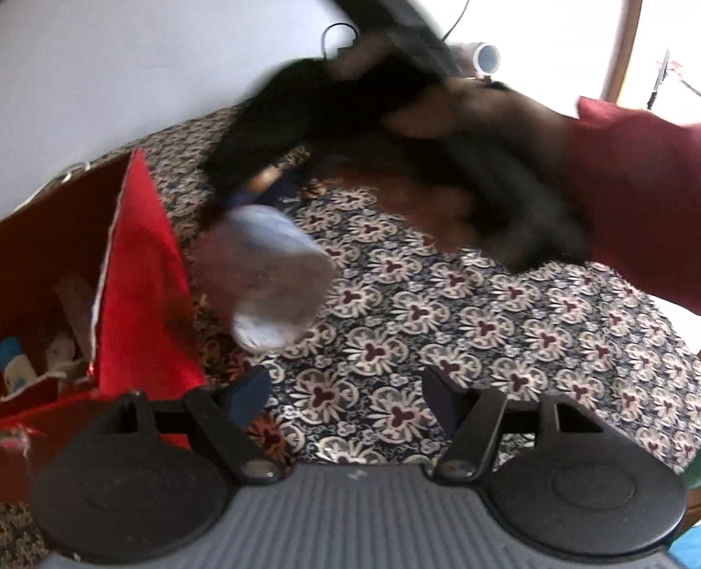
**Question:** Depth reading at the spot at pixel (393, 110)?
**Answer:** 12.4 cm

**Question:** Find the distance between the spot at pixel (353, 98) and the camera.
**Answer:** 12.5 cm

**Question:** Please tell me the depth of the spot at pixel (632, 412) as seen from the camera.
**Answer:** 18.1 cm

